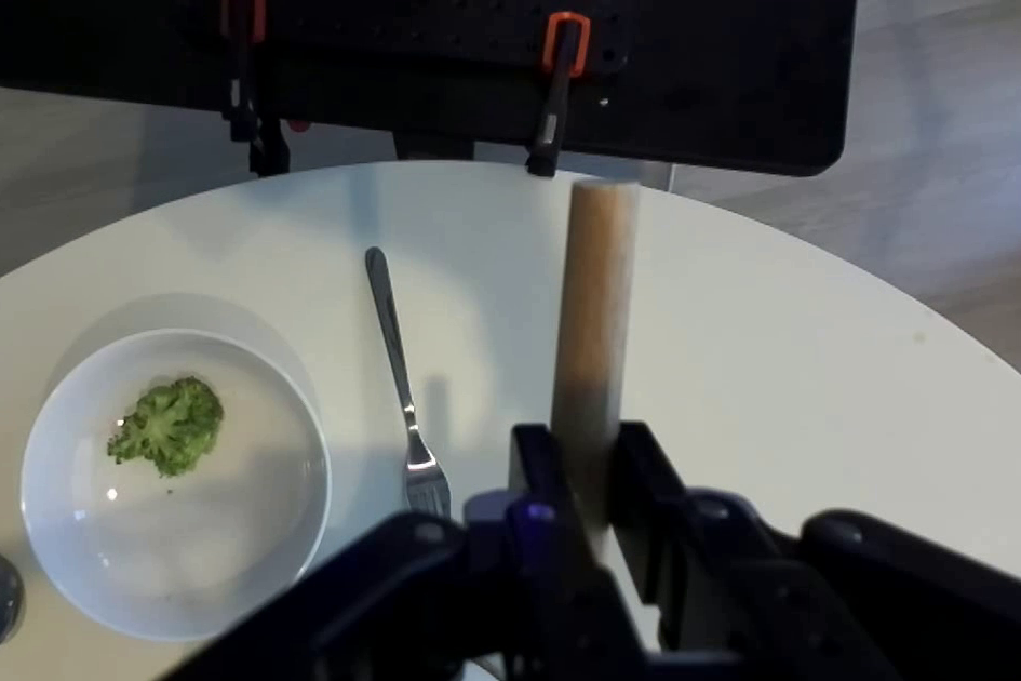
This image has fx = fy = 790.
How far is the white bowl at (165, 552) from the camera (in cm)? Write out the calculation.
Real span: about 17.8 cm
Edge pixels: (43, 568), (303, 394)
Span in pixels = sqrt((303 - 43)^2 + (568 - 394)^2) = 313 px
Distance = focal length * real span / span in pixels = 790 * 17.8 / 313 = 44.9 cm
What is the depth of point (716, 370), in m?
0.510
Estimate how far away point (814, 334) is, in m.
0.510
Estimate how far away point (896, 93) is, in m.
1.328
